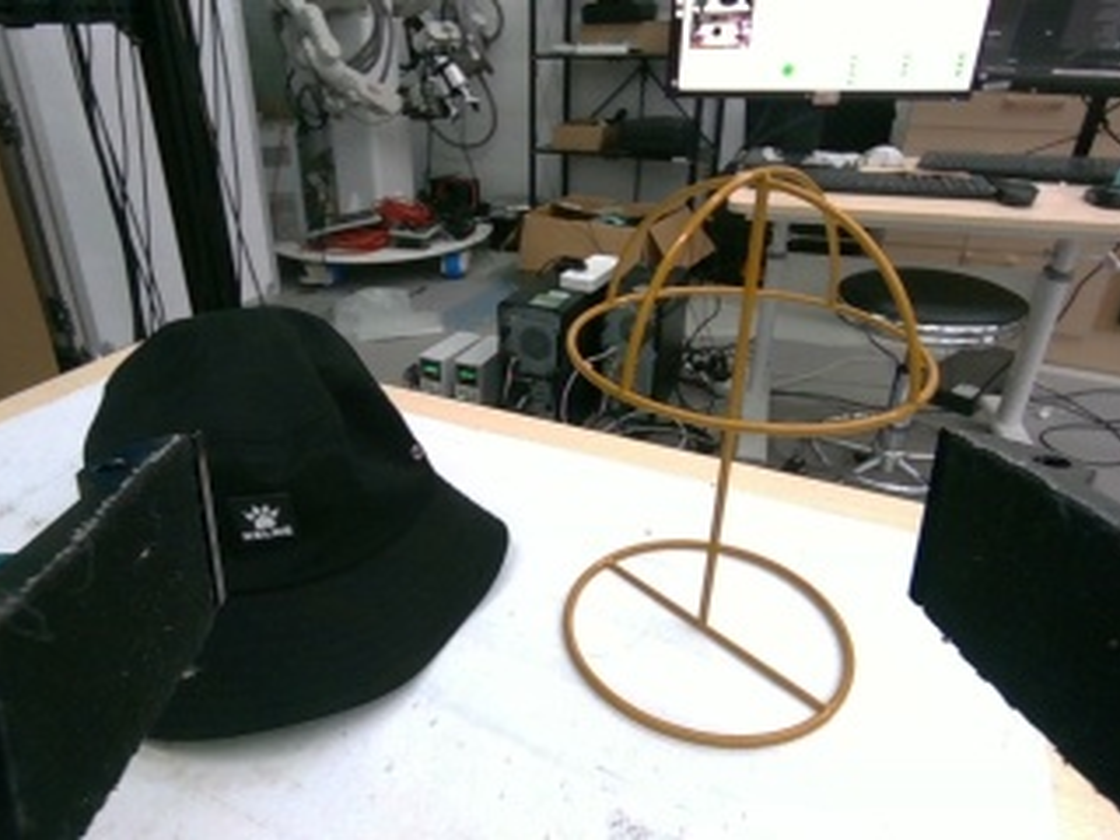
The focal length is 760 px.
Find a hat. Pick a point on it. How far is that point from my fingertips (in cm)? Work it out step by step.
Where the fingertips would meet: at (542, 463), depth ≈ 11.2 cm
Hat: at (362, 551), depth ≈ 40.4 cm
Forward = object depth - fingertip depth = 40.4 - 11.2 = 29.2 cm
Right of the fingertips ≈ -7.2 cm
Down from the fingertips ≈ 6.4 cm
Total distance = √(forward² + right² + down²) = √(29.2² + (-7.2)² + 6.4²) = 30.7 cm
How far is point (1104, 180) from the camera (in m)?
1.391
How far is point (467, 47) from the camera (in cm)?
323.6
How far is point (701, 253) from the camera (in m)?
2.774
